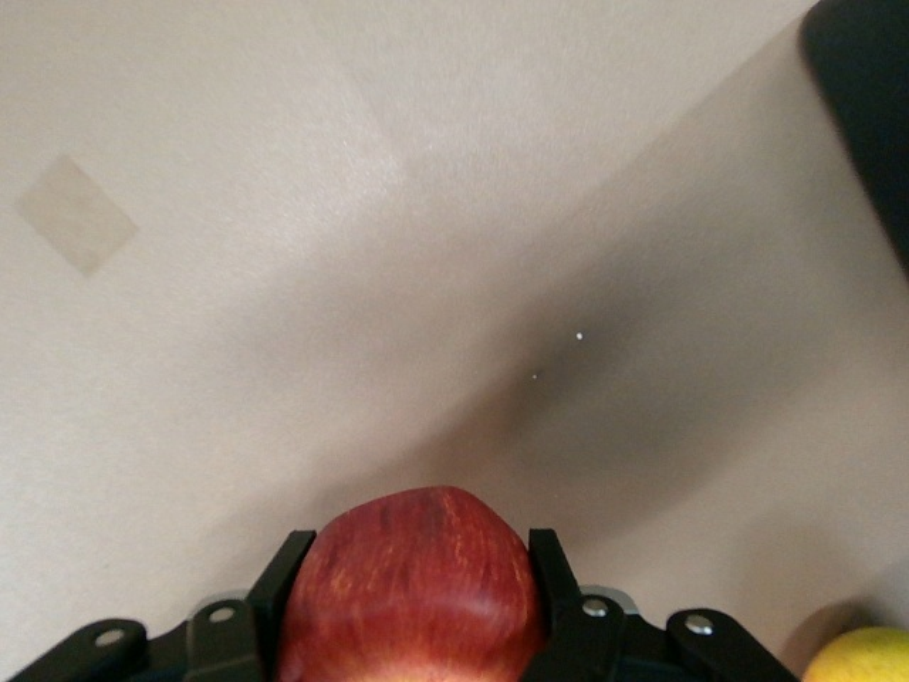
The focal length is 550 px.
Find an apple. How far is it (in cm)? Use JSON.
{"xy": [415, 590], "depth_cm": 11.1}
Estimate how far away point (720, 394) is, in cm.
18.9
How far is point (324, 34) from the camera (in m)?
0.160
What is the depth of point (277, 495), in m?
0.188
